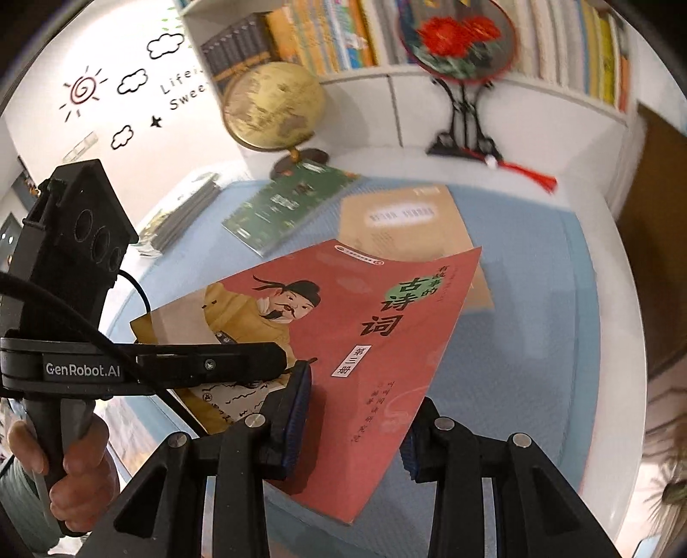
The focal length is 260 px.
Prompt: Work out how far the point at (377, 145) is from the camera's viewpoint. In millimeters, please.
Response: 524 mm.

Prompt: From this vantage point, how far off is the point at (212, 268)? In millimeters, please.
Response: 380 mm.

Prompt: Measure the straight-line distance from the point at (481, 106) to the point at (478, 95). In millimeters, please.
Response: 22 mm.

